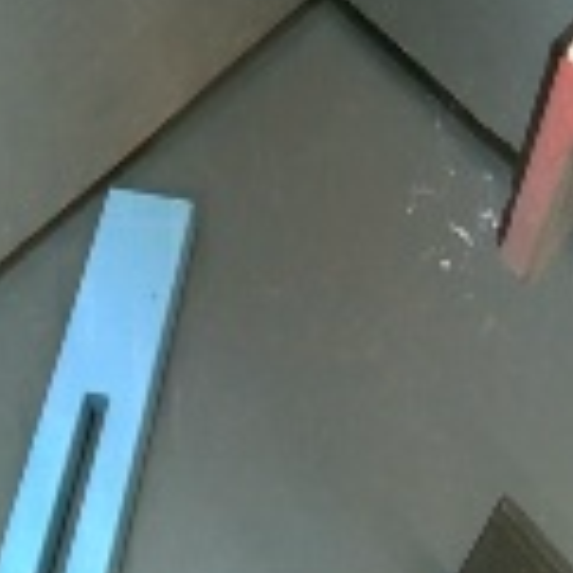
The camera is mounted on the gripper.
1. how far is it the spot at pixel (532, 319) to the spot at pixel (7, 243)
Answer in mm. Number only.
232
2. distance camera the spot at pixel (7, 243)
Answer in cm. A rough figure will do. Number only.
33
